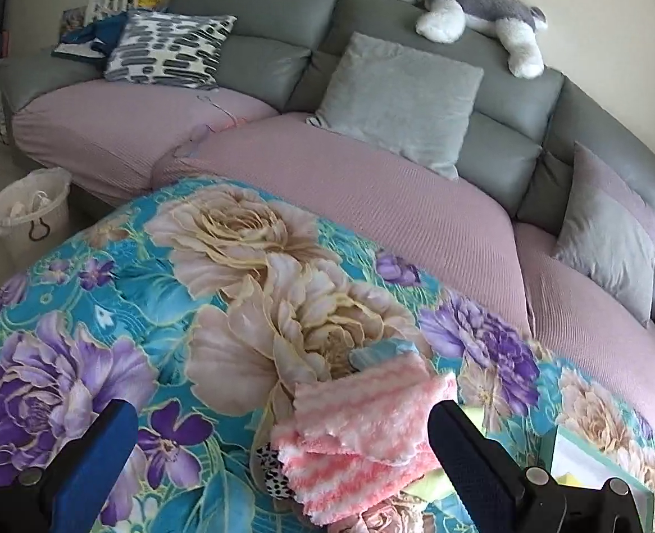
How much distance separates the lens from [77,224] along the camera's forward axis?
0.767 meters

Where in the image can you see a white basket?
[29, 207]

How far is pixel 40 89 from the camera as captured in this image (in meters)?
0.776

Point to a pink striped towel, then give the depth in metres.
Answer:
(367, 439), 0.197 metres

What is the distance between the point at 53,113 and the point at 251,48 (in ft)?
2.258

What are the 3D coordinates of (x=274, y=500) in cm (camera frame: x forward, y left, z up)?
(21.9, 3.6, -17.9)

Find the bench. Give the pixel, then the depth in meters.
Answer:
(169, 345), 0.290 meters

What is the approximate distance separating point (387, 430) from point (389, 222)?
1.392 feet

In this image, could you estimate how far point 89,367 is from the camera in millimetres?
242

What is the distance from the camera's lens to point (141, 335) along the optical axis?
286mm

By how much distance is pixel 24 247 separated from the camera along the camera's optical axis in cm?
61.2

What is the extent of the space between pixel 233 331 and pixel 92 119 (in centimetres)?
79.2

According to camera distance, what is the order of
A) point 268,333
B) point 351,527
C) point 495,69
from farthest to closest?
1. point 495,69
2. point 268,333
3. point 351,527

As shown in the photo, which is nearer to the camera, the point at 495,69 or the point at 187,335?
the point at 187,335

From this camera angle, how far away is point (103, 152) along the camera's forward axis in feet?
2.161

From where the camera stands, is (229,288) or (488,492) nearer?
(488,492)

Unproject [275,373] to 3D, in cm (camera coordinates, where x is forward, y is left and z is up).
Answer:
(30.3, 4.7, -9.7)

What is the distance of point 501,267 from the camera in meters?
0.607

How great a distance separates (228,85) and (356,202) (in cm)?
77.4

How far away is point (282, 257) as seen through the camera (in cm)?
41.9
